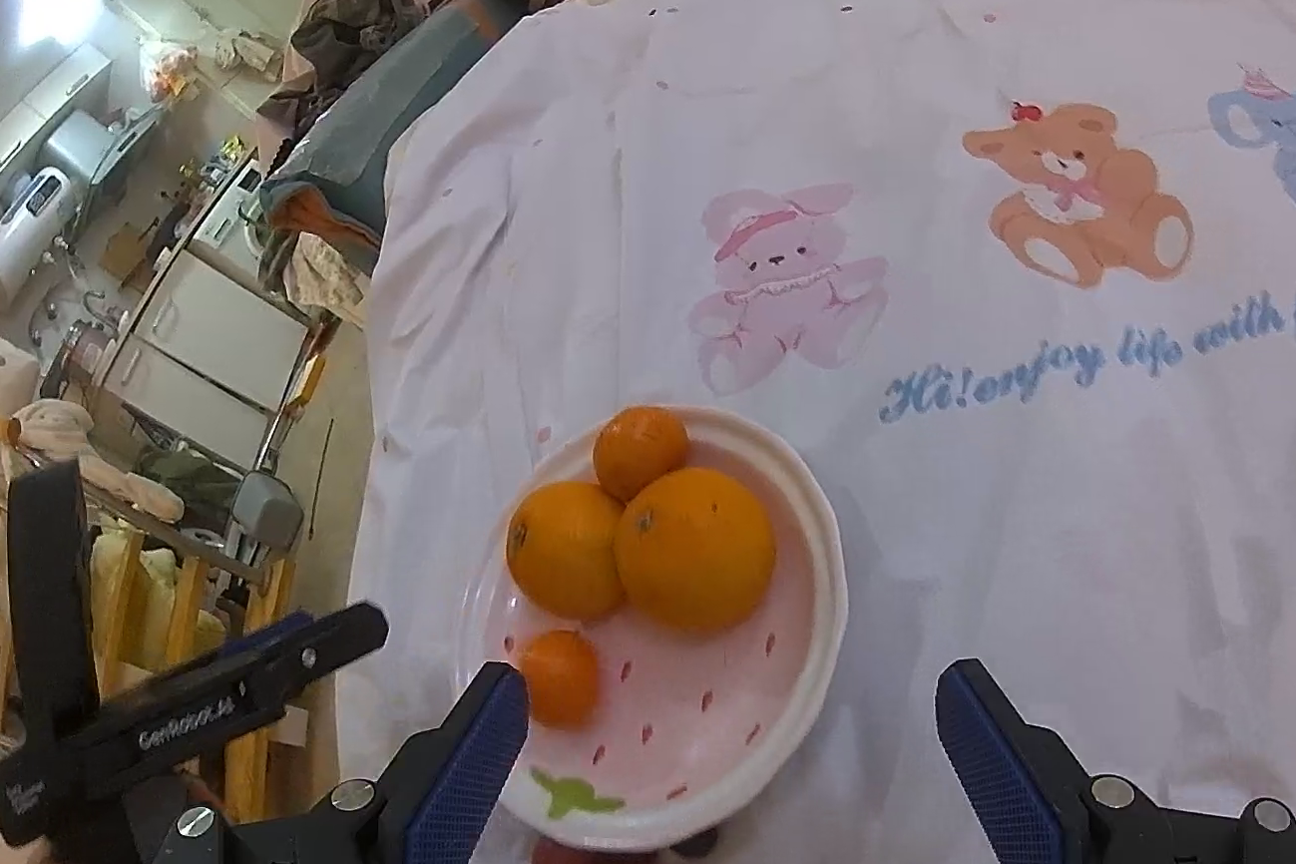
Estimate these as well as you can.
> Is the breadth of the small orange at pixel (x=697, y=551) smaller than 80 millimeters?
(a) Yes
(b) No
a
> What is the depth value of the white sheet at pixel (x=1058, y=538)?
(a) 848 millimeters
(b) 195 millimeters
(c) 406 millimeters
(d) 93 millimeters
b
